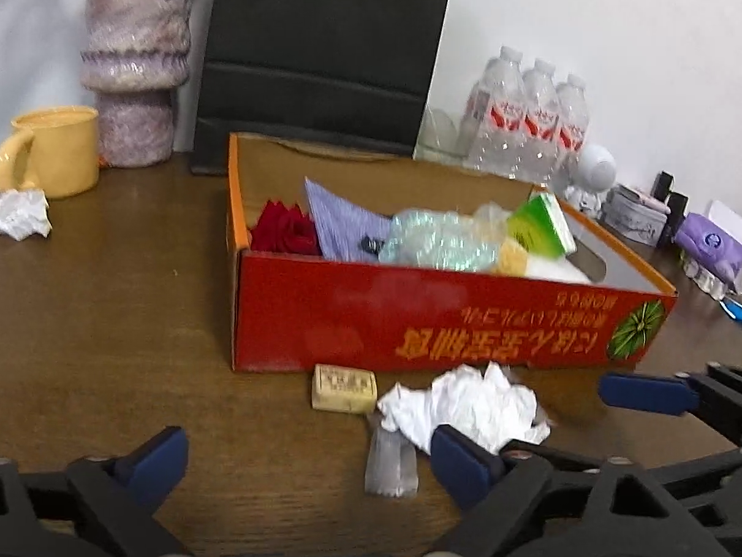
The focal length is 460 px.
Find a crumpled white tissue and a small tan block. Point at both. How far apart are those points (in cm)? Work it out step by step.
Crumpled white tissue: at (467, 406), depth ~ 19.8 cm
Small tan block: at (344, 389), depth ~ 22.7 cm
Gap in the image plane ~ 5.5 cm
Depth gap = 22.7 - 19.8 = 2.9 cm
Distance = sqrt(gap in the image plane**2 + depth gap**2) = sqrt(5.5**2 + 2.9**2) = 6.2 cm
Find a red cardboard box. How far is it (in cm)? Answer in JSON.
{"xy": [442, 320], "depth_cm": 23.9}
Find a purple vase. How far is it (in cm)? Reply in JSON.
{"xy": [139, 62], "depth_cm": 41.3}
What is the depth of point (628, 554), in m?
0.05
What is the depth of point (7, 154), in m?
0.33
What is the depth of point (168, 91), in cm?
47.7
